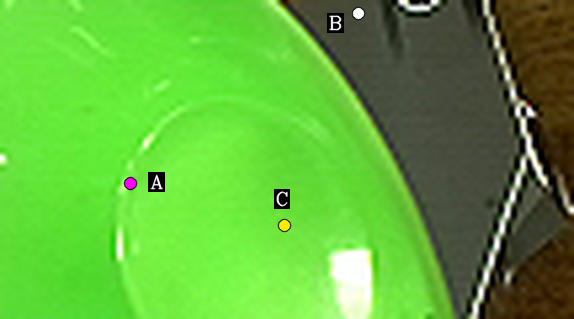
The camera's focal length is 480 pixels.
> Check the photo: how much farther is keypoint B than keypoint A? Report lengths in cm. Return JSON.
{"value_cm": 32.2}
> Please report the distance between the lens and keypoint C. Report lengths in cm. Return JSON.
{"value_cm": 16.1}
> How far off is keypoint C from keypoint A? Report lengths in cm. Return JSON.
{"value_cm": 6.4}
